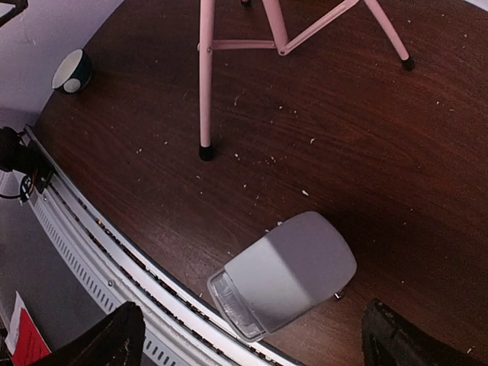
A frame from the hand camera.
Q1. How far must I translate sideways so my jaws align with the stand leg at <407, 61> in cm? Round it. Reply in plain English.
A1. With respect to the gripper tips, the lateral displacement of the stand leg at <407, 61> is 22 centimeters right.

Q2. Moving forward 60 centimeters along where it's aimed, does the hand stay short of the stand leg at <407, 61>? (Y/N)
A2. N.

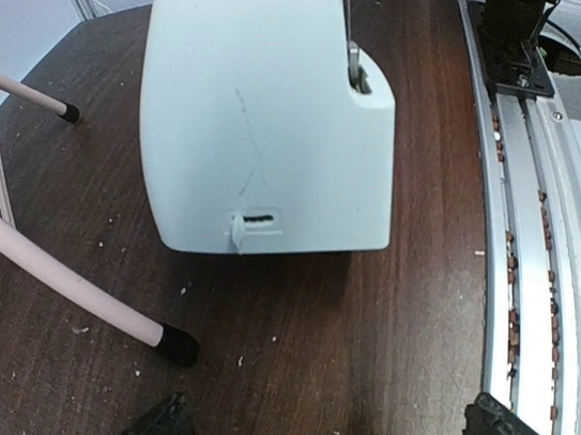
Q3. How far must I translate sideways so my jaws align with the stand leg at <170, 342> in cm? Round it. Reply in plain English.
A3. With respect to the gripper tips, the lateral displacement of the stand leg at <170, 342> is 9 centimeters left.

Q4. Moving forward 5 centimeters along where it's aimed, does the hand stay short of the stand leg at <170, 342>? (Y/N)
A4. Y.

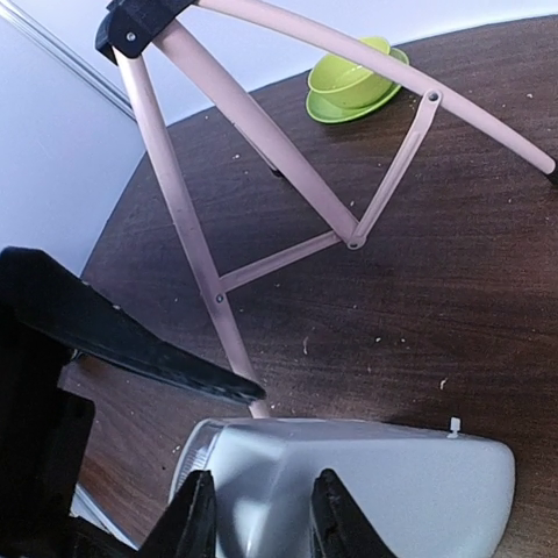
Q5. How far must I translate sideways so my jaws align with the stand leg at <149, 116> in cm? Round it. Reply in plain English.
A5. With respect to the gripper tips, the lateral displacement of the stand leg at <149, 116> is 6 centimeters left.

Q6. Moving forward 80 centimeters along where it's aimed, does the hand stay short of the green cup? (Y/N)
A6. N.

